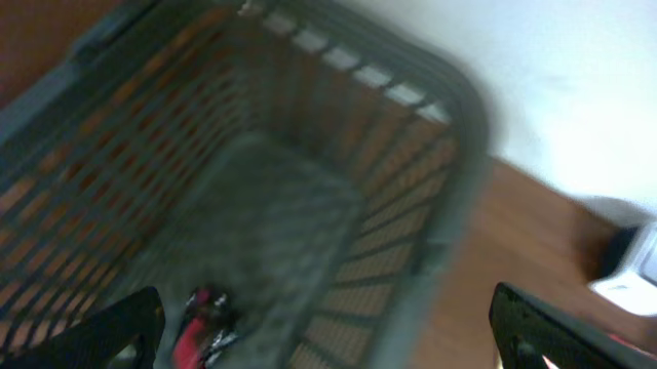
Tell me how far into the scene the point at (605, 73) sits, measured from the camera.
(A) 8 inches
(B) 16 inches
B
Find the distance between the point at (317, 96) and the point at (605, 73).
(A) 8 inches
(B) 14 inches
B
Need the farther of the point at (436, 221) and the point at (460, 35) from the camera.
(A) the point at (436, 221)
(B) the point at (460, 35)
B
